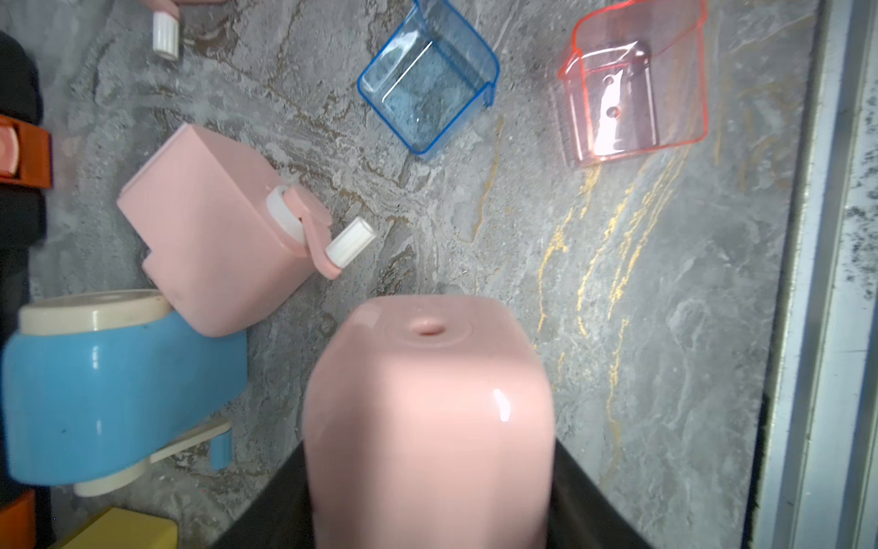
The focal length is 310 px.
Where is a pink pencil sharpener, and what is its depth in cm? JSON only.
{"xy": [428, 417], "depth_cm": 6.1}
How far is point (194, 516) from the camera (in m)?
0.209
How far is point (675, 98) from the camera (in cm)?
16.2
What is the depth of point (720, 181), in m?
0.163
